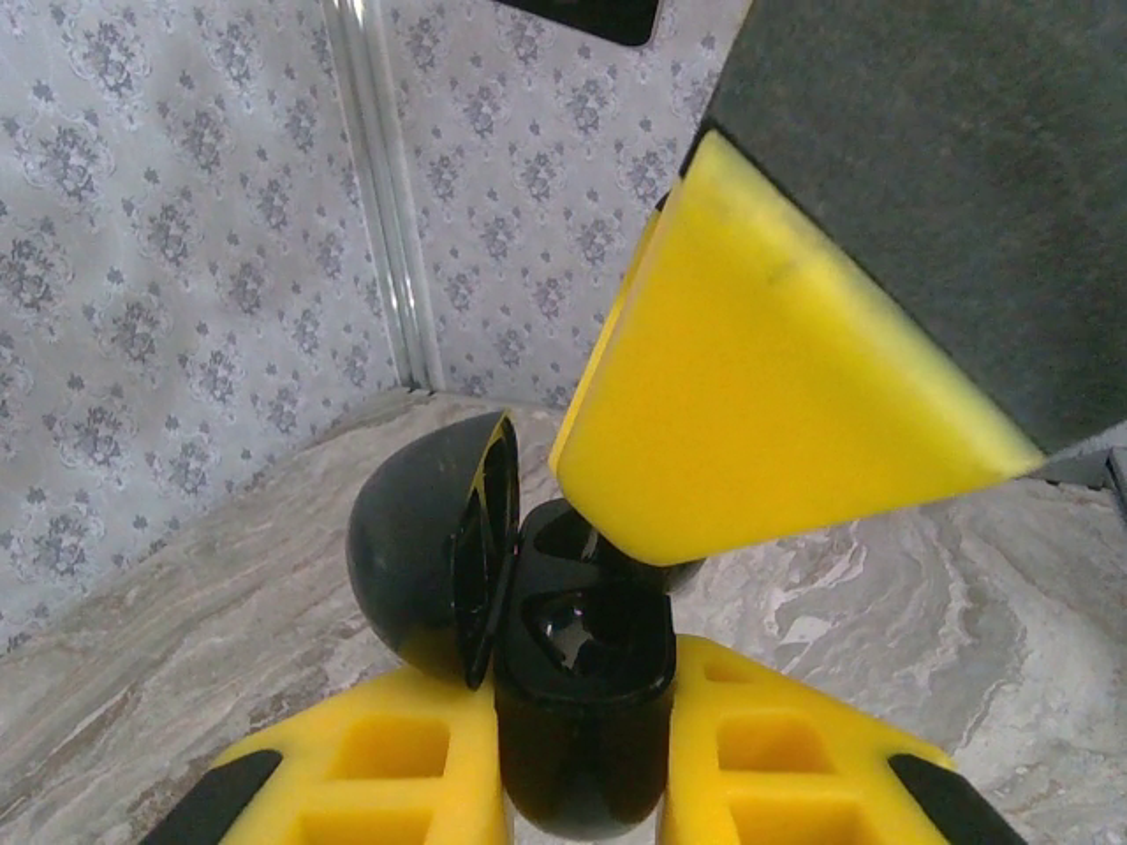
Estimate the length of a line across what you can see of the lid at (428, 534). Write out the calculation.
Real span ≈ 2.0 cm
Edges: (350, 515), (512, 556)
Span in the image = √((512 - 350)² + (556 - 515)²) = 167 px
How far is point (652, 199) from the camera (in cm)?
67.2
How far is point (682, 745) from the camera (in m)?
0.06
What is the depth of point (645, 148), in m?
0.65
